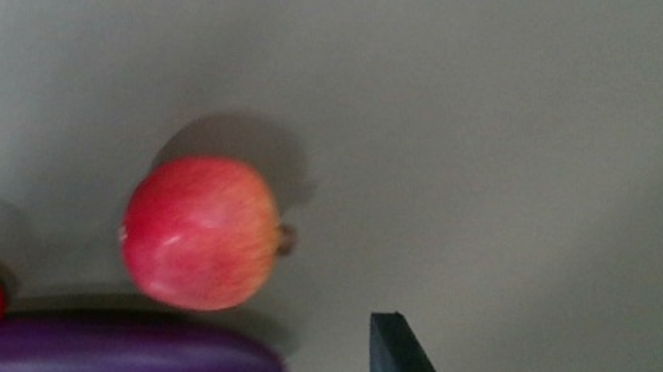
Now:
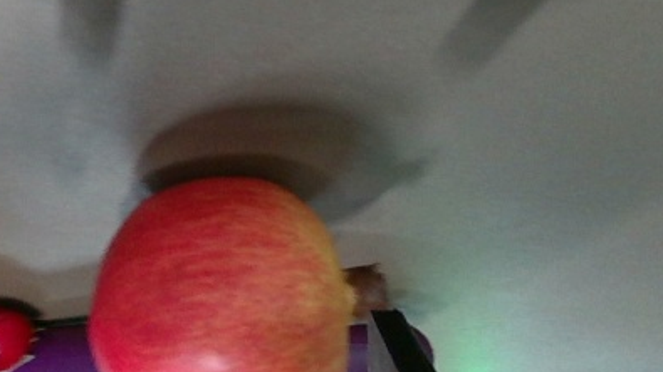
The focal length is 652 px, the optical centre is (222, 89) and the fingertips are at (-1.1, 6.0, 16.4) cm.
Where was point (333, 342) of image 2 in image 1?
[267, 251]
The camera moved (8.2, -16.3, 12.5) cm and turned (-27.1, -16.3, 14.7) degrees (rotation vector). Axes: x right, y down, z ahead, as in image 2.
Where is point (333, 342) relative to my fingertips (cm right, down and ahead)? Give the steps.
Same point in image 1: (267, 251)
Lens distortion: small
Without the rotation = (267, 251) rotated by (27.1, 16.3, -14.7) degrees = (466, -106)
Parallax in y = -106 - 342 = -448 px
Pixels from centre = -106 - 89 = -195 px
Depth = (focal length * move down - pixels from centre * move ahead) / parallax = (652 * (-16.3) - (-195) * 12.5) / (-448) = (-10627.6 - (-2437.5)) / (-448) = -8190.1 / (-448) = 18.3 cm
Right of the camera = (x - centre x) * depth / focal length = (333 - 222) * 18.3 / 652 = 3.1 cm
Down from the camera = (y - centre y) * depth / focal length = (342 - 89) * 18.3 / 652 = 7.1 cm
From the fingertips = (right, down, depth) - fingertips = (3.1, 7.1, 18.3) - (-1.1, 6.0, 16.4) = (4.2, 1.1, 1.9) cm
Between the fingers? no
